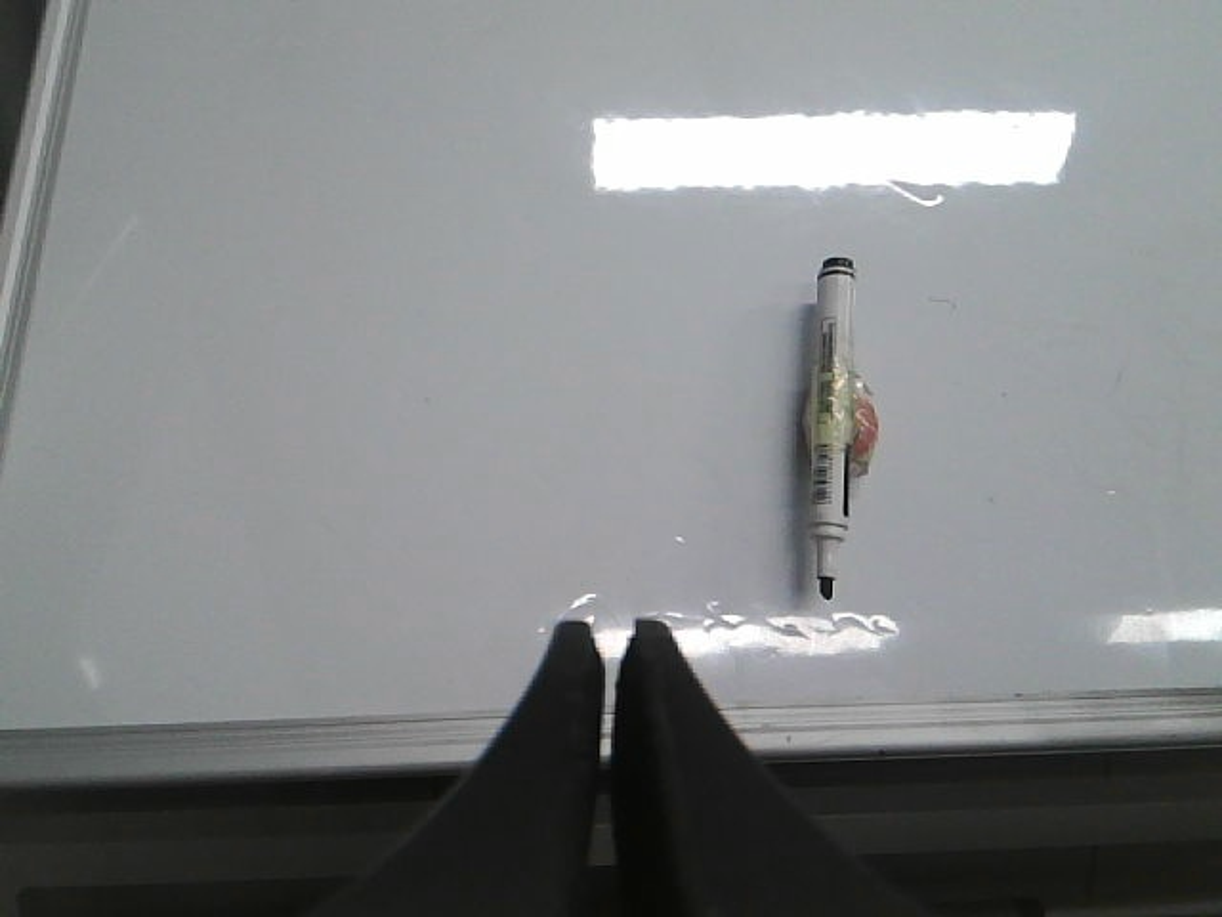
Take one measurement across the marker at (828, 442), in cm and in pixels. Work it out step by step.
Physical size: about 13.6 cm
Edges: (827, 598), (831, 258)
Apparent size = sqrt((831 - 827)^2 + (598 - 258)^2) = 340 px
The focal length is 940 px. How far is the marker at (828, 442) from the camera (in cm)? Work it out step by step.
Depth = focal length * physical size / apparent size = 940 * 13.6 / 340 = 37.6 cm
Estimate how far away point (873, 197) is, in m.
0.421
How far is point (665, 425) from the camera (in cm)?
37.9
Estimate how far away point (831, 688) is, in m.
0.353
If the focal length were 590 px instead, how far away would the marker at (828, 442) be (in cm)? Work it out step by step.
Depth = focal length * physical size / apparent size = 590 * 13.6 / 340 = 23.6 cm
